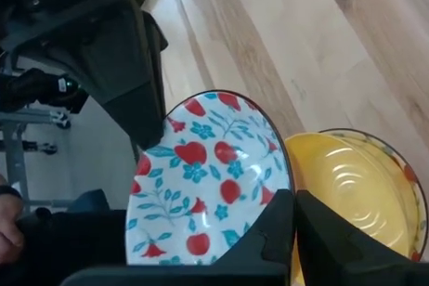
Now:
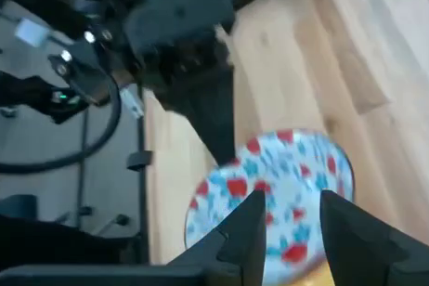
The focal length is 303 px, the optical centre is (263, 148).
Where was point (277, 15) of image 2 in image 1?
out of view
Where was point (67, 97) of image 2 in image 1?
[72, 84]
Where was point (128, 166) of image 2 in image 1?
hidden
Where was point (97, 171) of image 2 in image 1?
hidden
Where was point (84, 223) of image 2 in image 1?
hidden
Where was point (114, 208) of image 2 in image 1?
hidden
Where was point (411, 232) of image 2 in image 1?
out of view
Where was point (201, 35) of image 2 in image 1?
moved
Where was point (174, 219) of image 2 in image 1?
hidden
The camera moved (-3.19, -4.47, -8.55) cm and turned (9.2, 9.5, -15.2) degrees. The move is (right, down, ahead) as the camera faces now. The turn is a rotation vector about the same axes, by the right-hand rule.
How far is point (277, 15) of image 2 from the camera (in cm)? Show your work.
Match in image 1: out of view, so can't triangulate
Estimated depth ≈ 49.5 cm
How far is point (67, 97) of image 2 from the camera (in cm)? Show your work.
Match in image 1: (72, 84)
Lens distortion: small
Corrected for the turn = (72, 84) rotated by (-9.2, -9.5, 15.2) degrees = (23, 70)
Parallax in x = 23 - 67 = -44 px
Pixels from centre = 23 - 263 = -240 px
Depth = (focal length × move right - pixels from centre × move ahead) / parallax = (303 × (-3.19) - (-240) × (-8.55)) / (-44) = (-966.57 - 2052) / (-44) = -3018.57 / (-44) = 68.6 cm
